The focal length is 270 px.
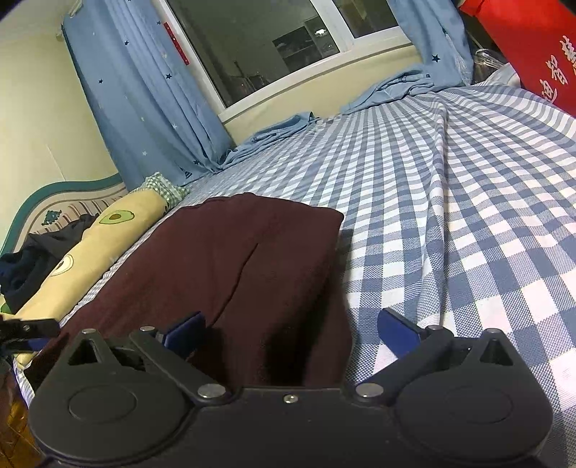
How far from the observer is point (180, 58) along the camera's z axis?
3.783ft

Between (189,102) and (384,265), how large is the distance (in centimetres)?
145.2

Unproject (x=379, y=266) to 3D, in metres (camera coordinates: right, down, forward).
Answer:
(0.064, 0.013, 0.189)

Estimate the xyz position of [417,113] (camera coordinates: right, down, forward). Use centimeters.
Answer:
(31.1, -33.3, 55.4)

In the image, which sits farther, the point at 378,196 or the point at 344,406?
the point at 378,196

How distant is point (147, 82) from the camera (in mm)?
1173

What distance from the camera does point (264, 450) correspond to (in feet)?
0.125

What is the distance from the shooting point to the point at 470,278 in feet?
0.455

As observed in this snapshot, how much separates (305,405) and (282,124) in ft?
4.629

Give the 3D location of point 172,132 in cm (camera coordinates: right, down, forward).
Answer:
(-71.8, -69.8, 140.3)

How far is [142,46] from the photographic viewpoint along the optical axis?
3.373 ft

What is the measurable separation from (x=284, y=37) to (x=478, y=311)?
1.613 metres

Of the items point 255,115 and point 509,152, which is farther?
point 255,115

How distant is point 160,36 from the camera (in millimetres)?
1040

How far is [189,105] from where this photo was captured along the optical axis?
1.231 m

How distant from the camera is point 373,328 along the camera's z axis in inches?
5.64

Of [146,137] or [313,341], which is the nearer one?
[313,341]

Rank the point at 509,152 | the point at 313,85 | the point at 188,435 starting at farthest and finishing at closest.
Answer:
the point at 313,85
the point at 509,152
the point at 188,435

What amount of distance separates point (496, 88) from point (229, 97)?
1.449 metres

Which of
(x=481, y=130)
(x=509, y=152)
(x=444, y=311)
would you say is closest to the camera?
(x=444, y=311)

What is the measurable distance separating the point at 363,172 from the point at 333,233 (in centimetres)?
22.3

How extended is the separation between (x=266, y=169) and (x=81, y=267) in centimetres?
68.2

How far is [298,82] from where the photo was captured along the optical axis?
48.15 inches
